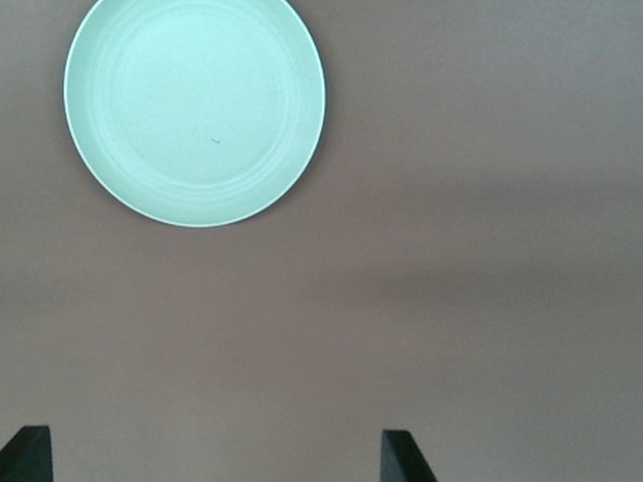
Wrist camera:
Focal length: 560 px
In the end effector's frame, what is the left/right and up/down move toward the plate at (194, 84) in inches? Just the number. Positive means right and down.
[-1.7, -6.2]

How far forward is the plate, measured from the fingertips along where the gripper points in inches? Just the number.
14.0

